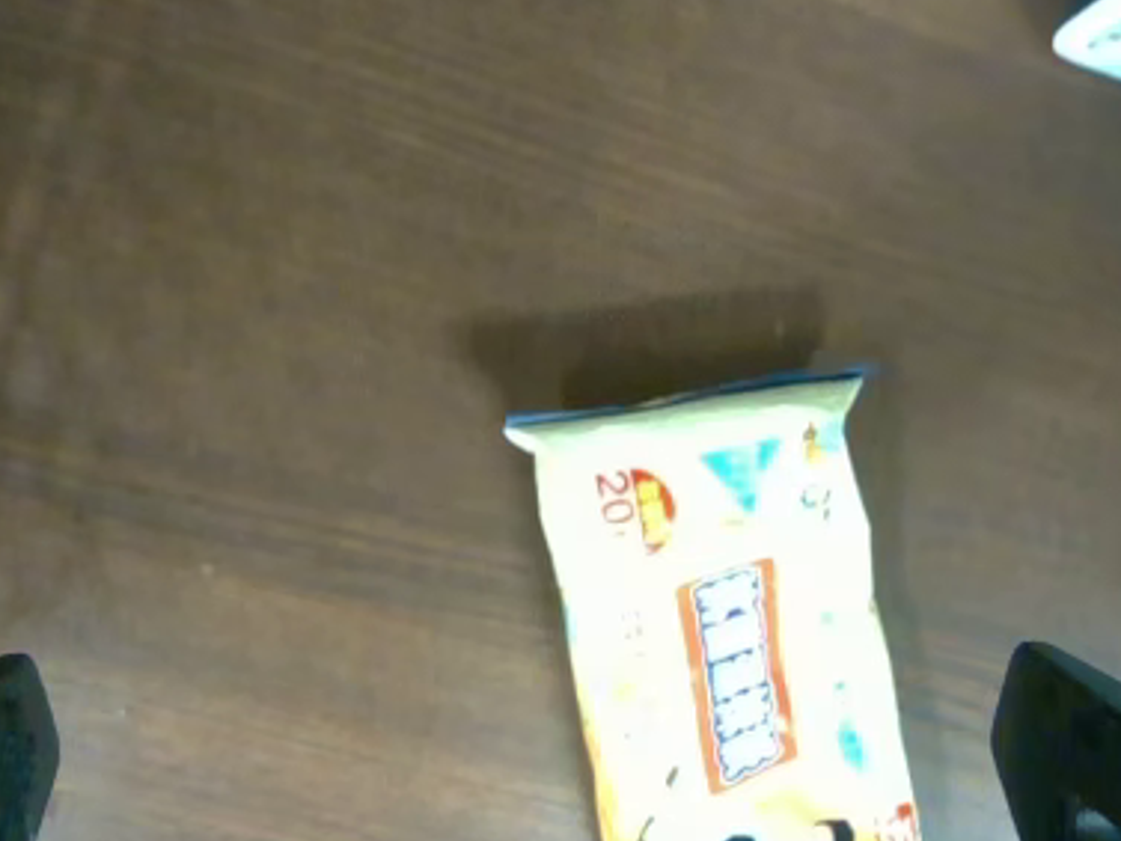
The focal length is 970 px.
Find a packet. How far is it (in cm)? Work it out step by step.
Pixel: (697, 494)
Edge pixels: (576, 669), (879, 625)
Size in the image = sqrt((879 - 576)^2 + (669 - 625)^2) = 306 px
Physical size: about 11.8 cm
Depth = focal length * physical size / size in the image = 970 * 11.8 / 306 = 37.4 cm
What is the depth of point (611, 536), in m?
0.345
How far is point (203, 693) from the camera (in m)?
0.372
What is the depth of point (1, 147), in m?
0.359
